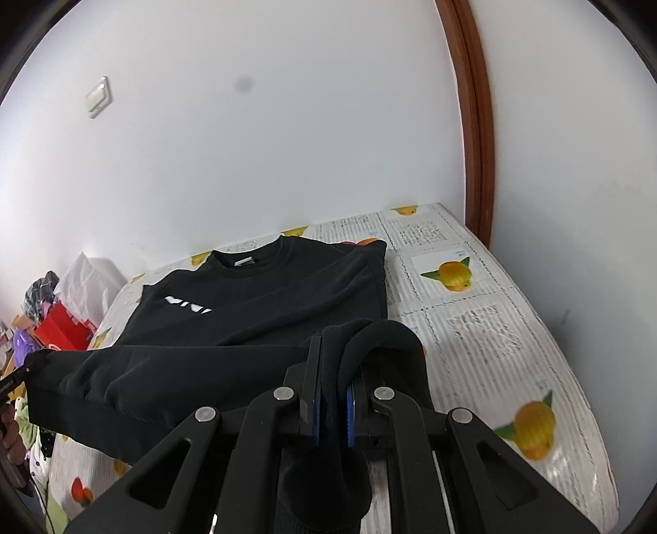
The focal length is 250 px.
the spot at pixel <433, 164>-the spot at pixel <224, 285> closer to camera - The spot at pixel <224, 285>.
